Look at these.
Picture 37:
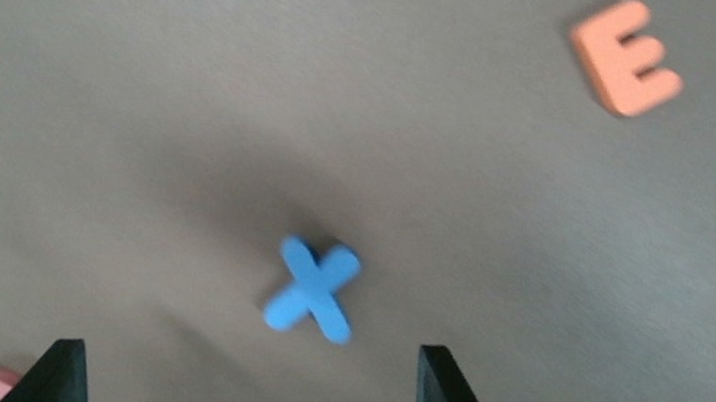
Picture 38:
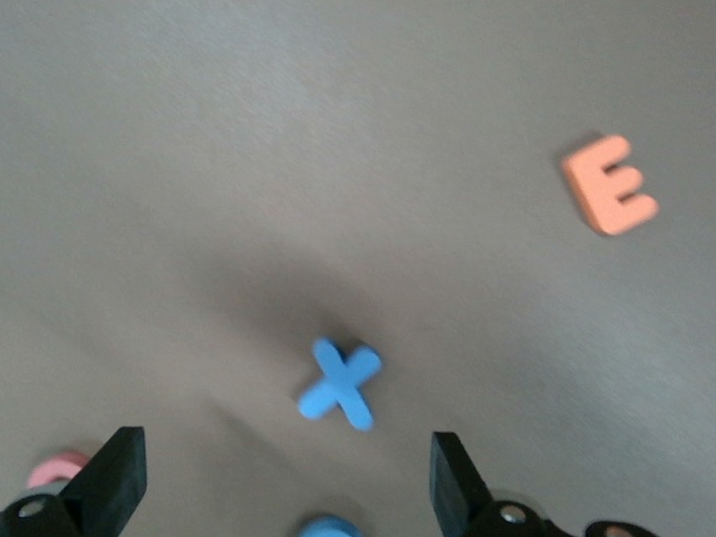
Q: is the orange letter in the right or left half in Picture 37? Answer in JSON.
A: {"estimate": "right"}
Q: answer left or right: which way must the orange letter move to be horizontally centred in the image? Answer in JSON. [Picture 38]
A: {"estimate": "left"}
